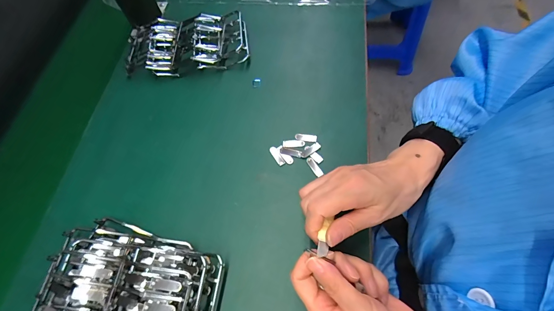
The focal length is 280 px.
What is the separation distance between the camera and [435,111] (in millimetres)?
305

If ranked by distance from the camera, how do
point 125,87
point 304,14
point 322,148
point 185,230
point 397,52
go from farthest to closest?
1. point 397,52
2. point 304,14
3. point 125,87
4. point 322,148
5. point 185,230

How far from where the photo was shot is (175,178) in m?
0.348

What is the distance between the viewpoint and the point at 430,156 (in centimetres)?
27.9

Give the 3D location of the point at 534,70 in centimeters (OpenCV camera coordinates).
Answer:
(24.4, -8.0, 26.6)

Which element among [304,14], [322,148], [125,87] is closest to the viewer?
[322,148]

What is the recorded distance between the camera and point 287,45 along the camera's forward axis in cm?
44.5

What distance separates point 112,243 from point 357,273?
0.252 meters

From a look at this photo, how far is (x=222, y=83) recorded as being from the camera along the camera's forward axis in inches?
16.17

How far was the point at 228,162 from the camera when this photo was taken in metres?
0.356

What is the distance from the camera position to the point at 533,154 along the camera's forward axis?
0.635 ft

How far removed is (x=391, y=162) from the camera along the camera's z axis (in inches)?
11.29

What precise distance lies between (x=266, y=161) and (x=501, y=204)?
0.231 meters

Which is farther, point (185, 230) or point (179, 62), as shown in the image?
point (179, 62)

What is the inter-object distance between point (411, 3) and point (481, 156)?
101.0 cm

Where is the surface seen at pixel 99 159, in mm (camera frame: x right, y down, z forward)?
(-233, 5, 368)

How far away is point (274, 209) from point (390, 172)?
0.130 metres

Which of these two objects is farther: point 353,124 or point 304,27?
point 304,27

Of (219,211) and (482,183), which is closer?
(482,183)

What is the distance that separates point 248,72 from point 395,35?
4.562 feet

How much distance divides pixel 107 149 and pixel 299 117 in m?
0.258

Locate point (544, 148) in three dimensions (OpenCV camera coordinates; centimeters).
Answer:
(18.0, -0.5, 18.9)

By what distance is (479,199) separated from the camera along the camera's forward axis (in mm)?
213
